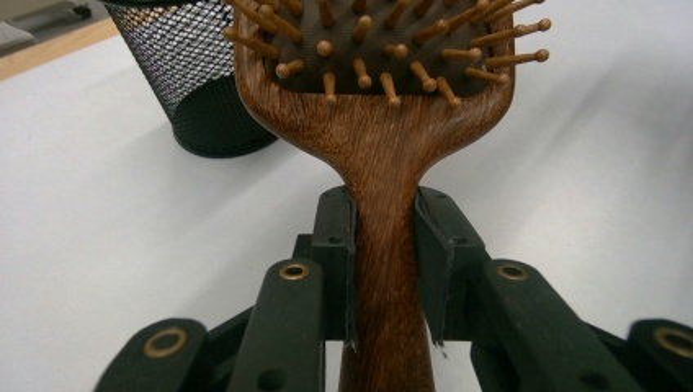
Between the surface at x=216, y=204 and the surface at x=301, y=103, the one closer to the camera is the surface at x=301, y=103.
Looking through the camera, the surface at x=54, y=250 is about 185 mm away.
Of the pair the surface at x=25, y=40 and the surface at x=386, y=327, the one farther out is the surface at x=25, y=40.
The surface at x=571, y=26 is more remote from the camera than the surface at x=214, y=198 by 99 mm.
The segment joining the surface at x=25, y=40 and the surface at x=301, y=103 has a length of 1925 mm.
